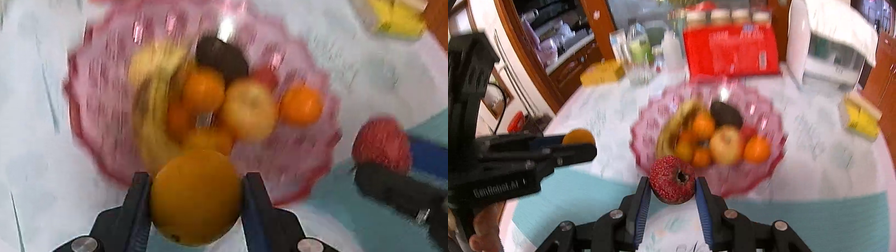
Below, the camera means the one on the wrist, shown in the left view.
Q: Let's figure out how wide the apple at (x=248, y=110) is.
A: About 2.2 in.
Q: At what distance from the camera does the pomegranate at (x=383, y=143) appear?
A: I'd estimate 5.4 in.
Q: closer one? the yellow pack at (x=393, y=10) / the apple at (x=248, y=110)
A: Looks like the apple.
